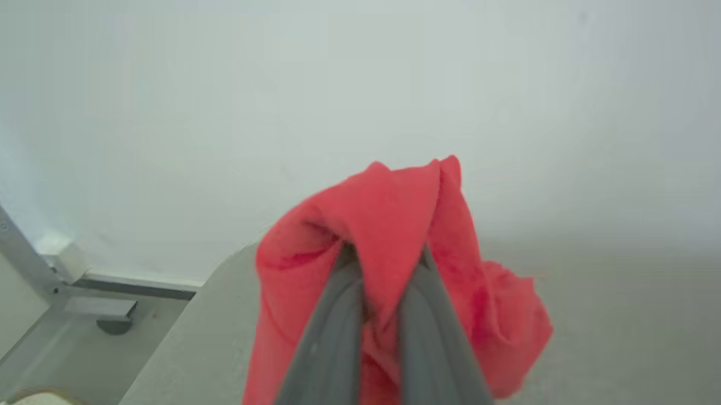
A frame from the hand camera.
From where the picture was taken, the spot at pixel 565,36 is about 0.399 m away.
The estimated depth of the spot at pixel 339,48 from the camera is 0.450 m.
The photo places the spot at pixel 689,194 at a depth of 0.470 m.
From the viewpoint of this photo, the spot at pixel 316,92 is 0.483 m away.
